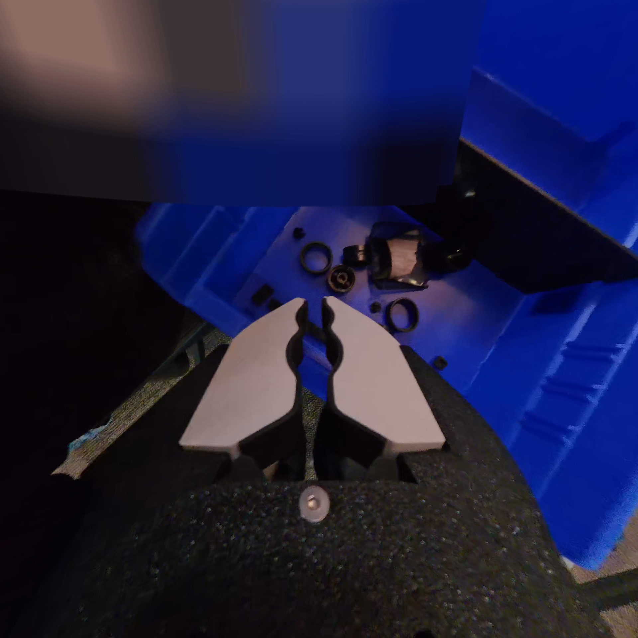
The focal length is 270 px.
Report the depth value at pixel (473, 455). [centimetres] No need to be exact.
6 centimetres.
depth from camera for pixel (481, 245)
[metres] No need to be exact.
0.19 metres.
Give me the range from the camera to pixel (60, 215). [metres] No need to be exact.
0.16 metres.
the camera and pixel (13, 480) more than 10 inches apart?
No.
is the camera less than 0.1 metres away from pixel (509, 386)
No.
